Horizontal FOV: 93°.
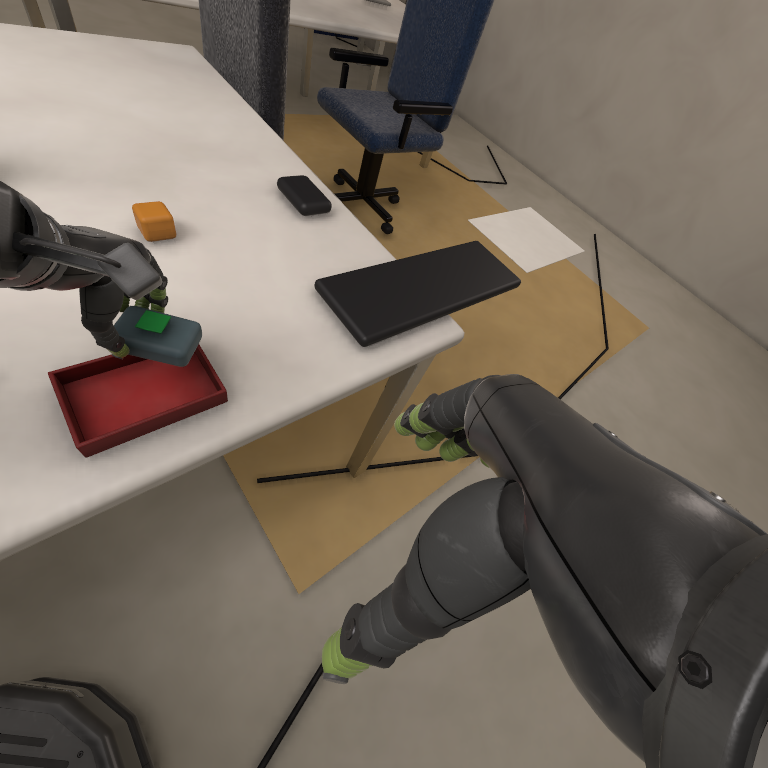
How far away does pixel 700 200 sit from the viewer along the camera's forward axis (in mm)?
2673

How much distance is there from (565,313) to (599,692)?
2.46 m

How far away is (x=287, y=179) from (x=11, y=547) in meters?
0.76

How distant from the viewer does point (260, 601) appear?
3.258ft

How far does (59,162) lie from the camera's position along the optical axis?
2.178 feet

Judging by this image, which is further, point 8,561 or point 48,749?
point 8,561

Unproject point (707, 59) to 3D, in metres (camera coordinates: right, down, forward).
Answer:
(2.134, -2.141, 2.399)

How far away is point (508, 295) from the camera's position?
216.1 cm

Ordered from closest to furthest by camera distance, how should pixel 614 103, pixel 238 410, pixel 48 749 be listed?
pixel 238 410, pixel 48 749, pixel 614 103

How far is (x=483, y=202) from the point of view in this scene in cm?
279.6

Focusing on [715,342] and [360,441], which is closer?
[360,441]

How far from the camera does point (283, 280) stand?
64.8 cm

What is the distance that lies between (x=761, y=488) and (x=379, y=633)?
2.57m

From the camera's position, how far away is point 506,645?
109.7 cm

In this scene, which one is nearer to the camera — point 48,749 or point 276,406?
point 276,406

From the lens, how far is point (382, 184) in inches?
99.13

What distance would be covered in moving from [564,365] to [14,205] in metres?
2.07

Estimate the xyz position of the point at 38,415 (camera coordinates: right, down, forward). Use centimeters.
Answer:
(-39.4, 3.6, 41.5)

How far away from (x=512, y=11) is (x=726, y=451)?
383.4 centimetres

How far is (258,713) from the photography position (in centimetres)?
86.8

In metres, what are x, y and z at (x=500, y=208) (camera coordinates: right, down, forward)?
(0.903, -1.360, 2.818)

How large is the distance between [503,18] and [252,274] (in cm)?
417.7

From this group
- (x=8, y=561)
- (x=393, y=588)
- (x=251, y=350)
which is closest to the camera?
(x=393, y=588)
